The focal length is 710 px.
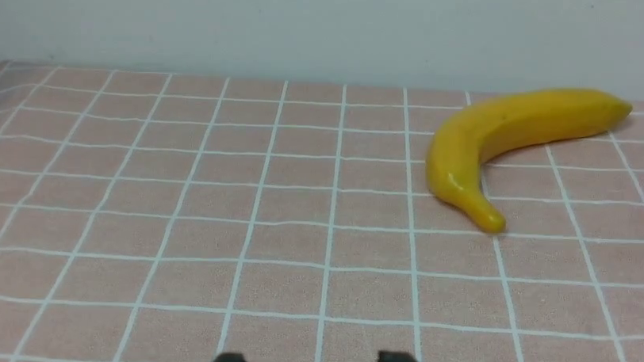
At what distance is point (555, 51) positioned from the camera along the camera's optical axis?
22.03 inches

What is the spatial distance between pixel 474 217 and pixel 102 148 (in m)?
0.246

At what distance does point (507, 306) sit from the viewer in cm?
36.4

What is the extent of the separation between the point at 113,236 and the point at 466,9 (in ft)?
1.021

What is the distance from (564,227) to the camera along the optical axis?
16.66 inches

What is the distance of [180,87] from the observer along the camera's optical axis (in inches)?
21.90

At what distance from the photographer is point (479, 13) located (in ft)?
1.792

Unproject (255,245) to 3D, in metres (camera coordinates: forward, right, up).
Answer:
(0.397, -0.037, -0.036)

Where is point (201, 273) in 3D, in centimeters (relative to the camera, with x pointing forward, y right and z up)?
(37.5, -6.4, -4.9)

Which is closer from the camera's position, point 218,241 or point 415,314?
point 415,314

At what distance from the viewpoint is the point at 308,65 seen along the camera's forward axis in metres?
0.579

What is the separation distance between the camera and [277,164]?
1.541 ft

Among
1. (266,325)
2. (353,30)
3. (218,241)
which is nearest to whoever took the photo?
(266,325)

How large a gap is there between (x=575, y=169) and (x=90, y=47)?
38.1cm

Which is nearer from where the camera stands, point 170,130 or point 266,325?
point 266,325

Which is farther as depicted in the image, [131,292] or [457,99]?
[457,99]

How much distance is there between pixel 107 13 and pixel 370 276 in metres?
0.323

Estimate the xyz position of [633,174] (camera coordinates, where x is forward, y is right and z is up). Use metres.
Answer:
(0.474, 0.202, 0.004)

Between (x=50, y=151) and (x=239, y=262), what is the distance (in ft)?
0.562

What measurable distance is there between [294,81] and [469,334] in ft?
0.949

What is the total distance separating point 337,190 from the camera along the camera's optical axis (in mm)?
446

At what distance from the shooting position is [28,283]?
0.362 metres

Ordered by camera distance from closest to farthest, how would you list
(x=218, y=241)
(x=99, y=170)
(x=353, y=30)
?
(x=218, y=241) < (x=99, y=170) < (x=353, y=30)
